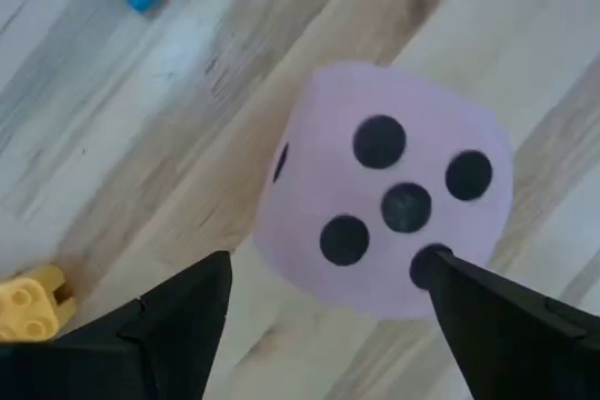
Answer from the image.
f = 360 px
Question: Is the pink die at pixel <390, 183> leftward or rightward of the gripper?
Answer: right

Question: Does pointing the jaws straight at the pink die at pixel <390, 183> require an upward or a downward shift in the gripper camera image?
Answer: up

